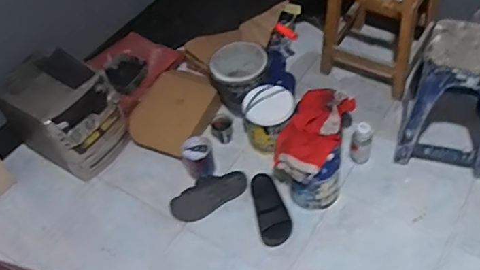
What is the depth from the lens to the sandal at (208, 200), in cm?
183.1
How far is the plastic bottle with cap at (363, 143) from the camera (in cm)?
183.0
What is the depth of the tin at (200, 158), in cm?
189.5
